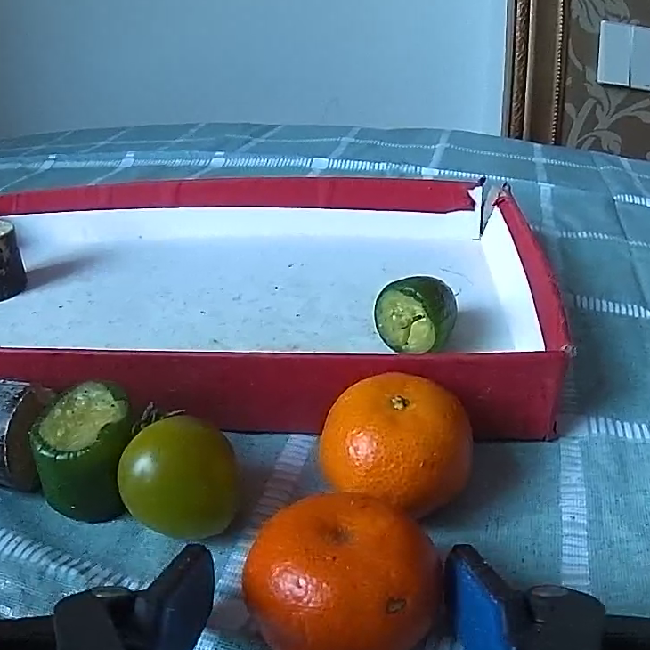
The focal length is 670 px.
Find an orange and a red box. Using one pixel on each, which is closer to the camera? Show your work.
Orange: at (343, 572), depth ≈ 13.7 cm
Red box: at (244, 383), depth ≈ 21.1 cm
Compare the depths: 13.7 < 21.1
Closer: orange
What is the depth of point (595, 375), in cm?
25.7
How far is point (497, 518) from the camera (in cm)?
19.1
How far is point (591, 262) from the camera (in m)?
0.358
